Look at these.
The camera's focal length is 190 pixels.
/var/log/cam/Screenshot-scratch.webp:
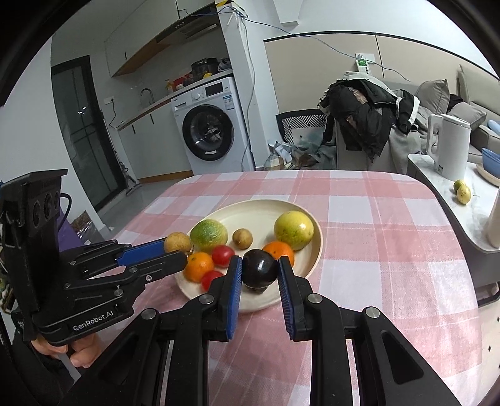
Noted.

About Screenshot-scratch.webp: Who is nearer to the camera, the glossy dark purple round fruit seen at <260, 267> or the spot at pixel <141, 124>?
the glossy dark purple round fruit seen at <260, 267>
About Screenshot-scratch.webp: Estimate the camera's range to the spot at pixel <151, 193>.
roughly 194.4 cm
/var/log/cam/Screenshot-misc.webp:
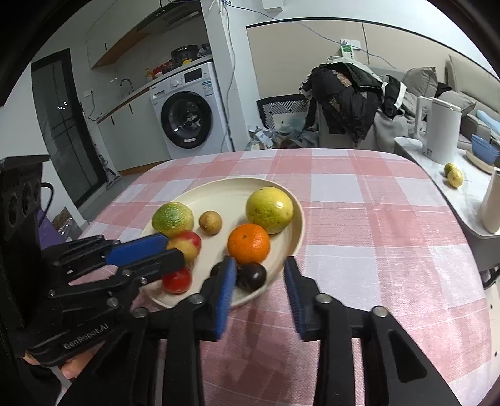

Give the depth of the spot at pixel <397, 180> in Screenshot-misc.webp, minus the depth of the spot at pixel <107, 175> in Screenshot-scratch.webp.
-159.2 cm
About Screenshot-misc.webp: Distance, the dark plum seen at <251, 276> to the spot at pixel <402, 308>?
roughly 13.4 cm
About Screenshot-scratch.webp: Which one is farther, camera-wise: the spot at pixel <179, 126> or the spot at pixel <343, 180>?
the spot at pixel <179, 126>
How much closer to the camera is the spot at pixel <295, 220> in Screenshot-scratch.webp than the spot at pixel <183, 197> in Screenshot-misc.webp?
4.6 cm
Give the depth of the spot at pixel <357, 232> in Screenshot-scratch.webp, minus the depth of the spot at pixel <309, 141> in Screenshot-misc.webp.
-116.7 cm
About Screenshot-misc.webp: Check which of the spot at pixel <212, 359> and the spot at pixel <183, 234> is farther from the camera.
the spot at pixel <183, 234>
